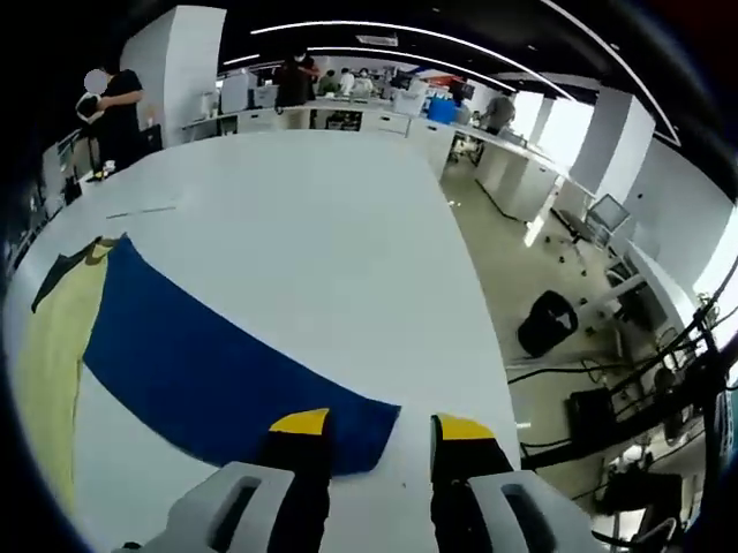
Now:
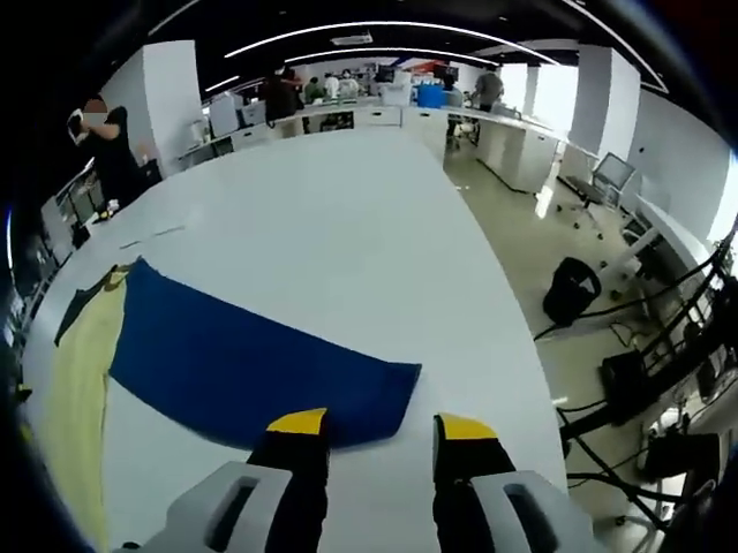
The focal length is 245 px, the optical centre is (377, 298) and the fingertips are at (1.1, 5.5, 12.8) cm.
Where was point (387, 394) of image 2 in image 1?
[368, 430]
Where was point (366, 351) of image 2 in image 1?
[347, 385]
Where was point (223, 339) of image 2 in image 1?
[202, 346]
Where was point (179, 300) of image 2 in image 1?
[159, 292]
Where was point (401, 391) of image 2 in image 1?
[381, 425]
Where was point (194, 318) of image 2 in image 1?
[174, 317]
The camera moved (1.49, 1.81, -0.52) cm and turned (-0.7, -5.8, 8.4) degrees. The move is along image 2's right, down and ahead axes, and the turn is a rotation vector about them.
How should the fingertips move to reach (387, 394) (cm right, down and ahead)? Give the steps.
Same point in image 1: (368, 430)
Lens distortion: too large to triangulate
Depth by eye ≈ 13.7 cm
Right of the camera ≈ 0.6 cm
Down from the camera ≈ 5.7 cm
Offset = (right, down, depth) - fingertips = (0.6, 5.7, 13.7) - (1.1, 5.5, 12.8) = (-0.5, 0.2, 0.9) cm
Is that point where the fingertips would close? maybe
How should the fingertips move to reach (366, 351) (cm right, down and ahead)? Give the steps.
Same point in image 1: (347, 385)
Lens distortion: too large to triangulate
Depth by eye ≈ 15.7 cm
Right of the camera = (x - centre x) · depth / focal length = (366 - 377) · 15.7 / 245 = -0.7 cm
Down from the camera = (y - centre y) · depth / focal length = (351 - 298) · 15.7 / 245 = 3.4 cm
Offset = (right, down, depth) - fingertips = (-0.7, 3.4, 15.7) - (1.1, 5.5, 12.8) = (-1.8, -2.1, 2.9) cm
Is that point where the fingertips would close? no
